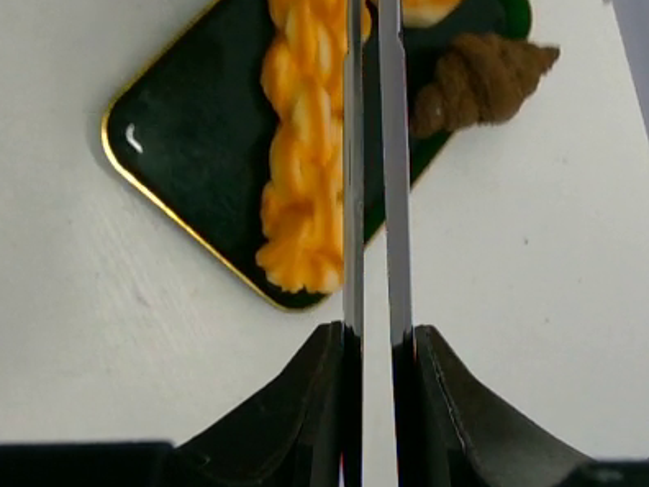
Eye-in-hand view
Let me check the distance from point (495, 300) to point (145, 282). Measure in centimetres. Roughly 28.2 centimetres.
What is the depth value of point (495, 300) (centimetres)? Roughly 52.9 centimetres.
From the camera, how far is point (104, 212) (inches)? About 15.3 inches.
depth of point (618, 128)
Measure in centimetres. Approximately 58.4 centimetres.
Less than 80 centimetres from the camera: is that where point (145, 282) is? yes
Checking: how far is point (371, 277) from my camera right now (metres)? 0.473 metres from the camera.
